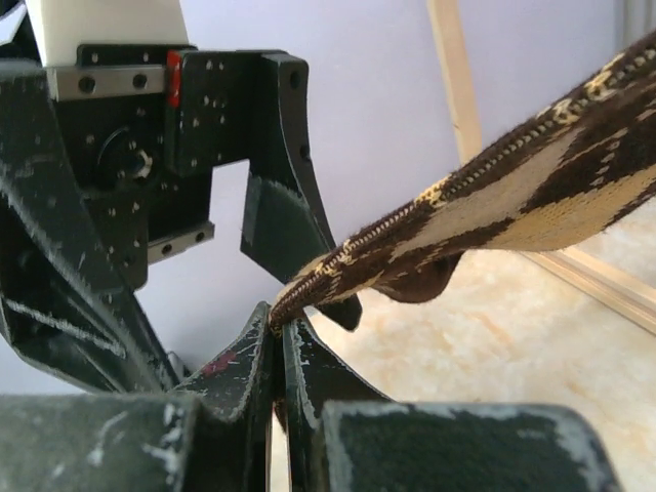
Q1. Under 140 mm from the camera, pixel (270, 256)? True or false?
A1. False.

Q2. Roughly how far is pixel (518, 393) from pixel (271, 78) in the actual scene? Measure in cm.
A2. 36.5 cm.

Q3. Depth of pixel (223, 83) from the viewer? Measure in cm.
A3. 17.7 cm.

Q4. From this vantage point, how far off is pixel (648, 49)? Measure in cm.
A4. 7.2 cm.

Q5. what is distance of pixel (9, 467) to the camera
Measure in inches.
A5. 1.1 in.

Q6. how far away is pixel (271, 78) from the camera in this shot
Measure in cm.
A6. 18.5 cm.

